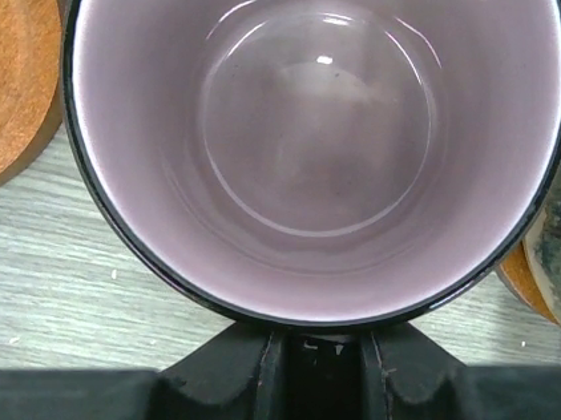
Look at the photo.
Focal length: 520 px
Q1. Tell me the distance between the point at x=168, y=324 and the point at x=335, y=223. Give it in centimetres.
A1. Around 8.6 centimetres.

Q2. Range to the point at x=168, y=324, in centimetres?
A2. Around 19.0 centimetres.

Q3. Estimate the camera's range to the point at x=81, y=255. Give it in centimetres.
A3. Around 18.9 centimetres.

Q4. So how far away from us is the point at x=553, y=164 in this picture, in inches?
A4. Around 3.5 inches.

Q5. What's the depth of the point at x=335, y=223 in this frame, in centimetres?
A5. Around 13.5 centimetres.

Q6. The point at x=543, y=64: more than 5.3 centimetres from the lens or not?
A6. Yep.

